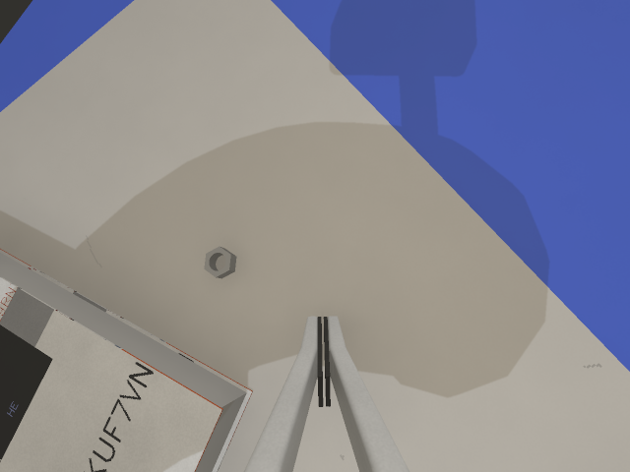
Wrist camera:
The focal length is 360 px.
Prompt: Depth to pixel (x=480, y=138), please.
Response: 16.1 cm

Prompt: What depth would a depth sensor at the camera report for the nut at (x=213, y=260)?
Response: 17.2 cm

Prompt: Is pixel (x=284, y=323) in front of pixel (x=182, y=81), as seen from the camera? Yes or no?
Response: yes

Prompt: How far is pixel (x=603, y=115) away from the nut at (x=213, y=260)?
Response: 18.5 cm

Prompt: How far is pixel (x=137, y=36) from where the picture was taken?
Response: 21.4 cm

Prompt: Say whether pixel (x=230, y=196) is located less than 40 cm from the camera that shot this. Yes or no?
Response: yes

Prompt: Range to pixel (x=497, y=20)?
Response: 17.1 cm

